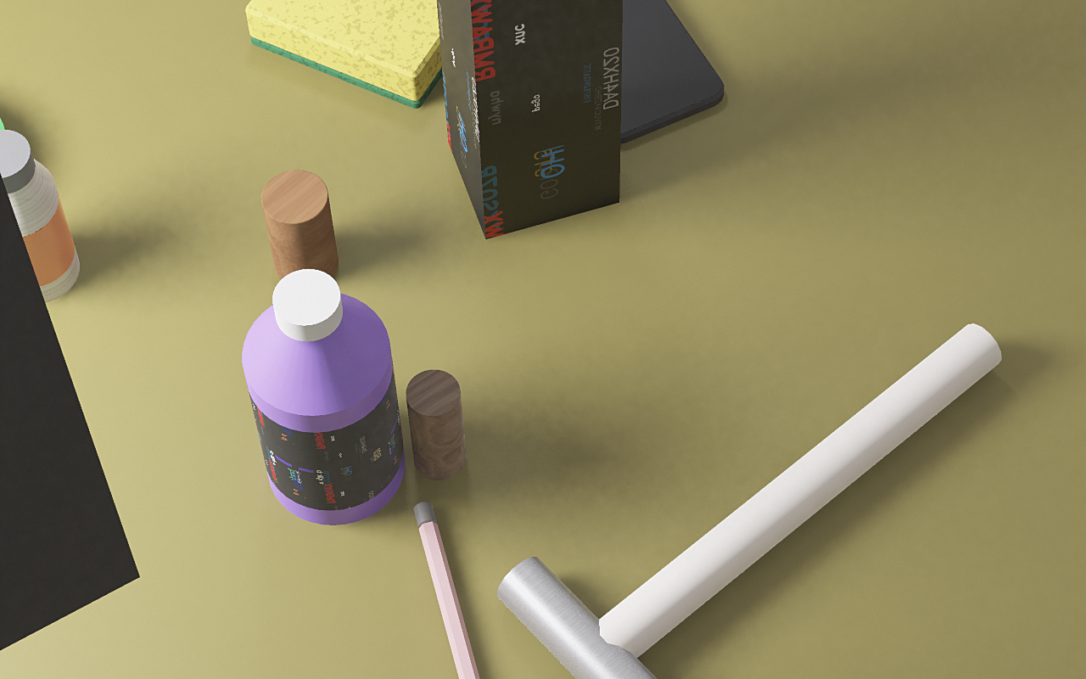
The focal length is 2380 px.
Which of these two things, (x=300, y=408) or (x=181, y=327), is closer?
(x=300, y=408)

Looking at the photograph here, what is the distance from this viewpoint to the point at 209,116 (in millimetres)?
1297

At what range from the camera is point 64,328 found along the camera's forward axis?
1223 millimetres

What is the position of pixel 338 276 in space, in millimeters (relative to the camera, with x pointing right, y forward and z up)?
(-106, 1238, 33)

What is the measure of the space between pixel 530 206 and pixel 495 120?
0.08m

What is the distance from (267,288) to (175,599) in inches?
7.19

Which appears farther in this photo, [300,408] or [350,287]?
[350,287]

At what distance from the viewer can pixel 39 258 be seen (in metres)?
1.20

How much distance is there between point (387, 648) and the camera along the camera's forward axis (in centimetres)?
112.1

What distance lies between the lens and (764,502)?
1.13m

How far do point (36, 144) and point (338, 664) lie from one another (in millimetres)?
358

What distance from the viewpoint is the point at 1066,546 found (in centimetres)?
114.4

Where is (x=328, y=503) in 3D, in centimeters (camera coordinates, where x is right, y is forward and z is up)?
(-10.3, 113.9, -7.9)

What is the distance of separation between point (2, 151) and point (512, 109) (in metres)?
0.25

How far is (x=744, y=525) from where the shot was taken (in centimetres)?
112.5

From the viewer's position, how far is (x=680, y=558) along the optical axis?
3.676 feet
